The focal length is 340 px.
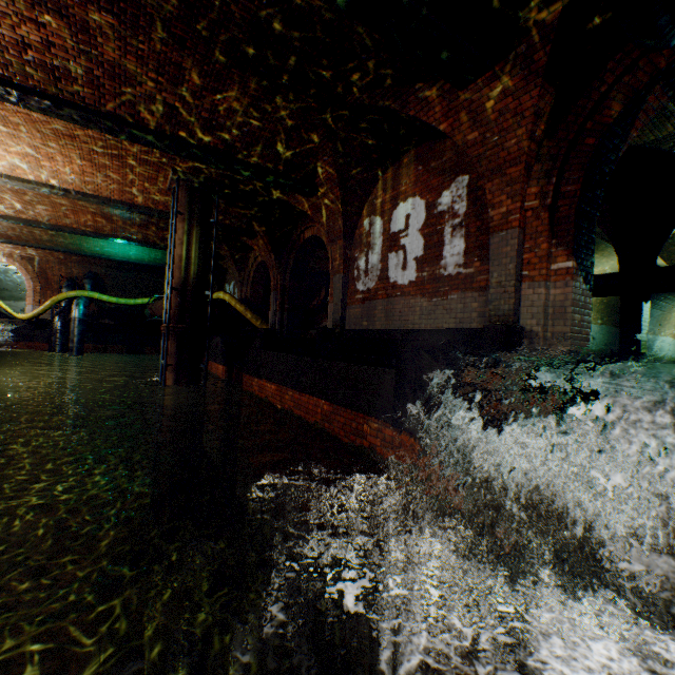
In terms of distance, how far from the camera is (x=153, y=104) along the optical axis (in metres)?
6.38

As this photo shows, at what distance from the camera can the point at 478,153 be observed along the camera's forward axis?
18.3 ft

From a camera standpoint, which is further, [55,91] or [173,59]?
[55,91]

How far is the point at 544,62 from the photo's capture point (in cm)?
438

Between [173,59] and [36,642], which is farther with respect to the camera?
[36,642]

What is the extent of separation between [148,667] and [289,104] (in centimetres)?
1001

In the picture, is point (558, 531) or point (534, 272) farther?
point (534, 272)

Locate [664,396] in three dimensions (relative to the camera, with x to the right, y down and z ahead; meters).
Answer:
(4.52, 0.81, 4.66)

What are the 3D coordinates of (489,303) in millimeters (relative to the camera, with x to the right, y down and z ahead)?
(2517, -566, 5574)

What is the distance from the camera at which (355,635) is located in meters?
4.75

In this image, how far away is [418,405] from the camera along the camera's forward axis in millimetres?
3891

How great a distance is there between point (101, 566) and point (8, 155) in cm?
1058

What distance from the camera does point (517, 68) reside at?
4598 millimetres

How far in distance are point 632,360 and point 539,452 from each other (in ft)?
24.3

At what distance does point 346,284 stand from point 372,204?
7.26 feet

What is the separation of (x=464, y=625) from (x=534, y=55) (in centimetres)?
673

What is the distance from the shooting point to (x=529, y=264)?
5137 mm

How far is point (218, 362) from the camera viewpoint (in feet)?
40.1

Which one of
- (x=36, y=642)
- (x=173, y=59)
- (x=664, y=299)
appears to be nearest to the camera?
(x=173, y=59)

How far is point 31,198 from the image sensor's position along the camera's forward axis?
12039 millimetres

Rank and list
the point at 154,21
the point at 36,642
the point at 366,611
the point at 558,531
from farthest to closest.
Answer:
1. the point at 36,642
2. the point at 154,21
3. the point at 366,611
4. the point at 558,531

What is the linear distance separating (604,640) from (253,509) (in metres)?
7.56

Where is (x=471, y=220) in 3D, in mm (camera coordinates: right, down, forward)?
(2465, -2137, 6188)
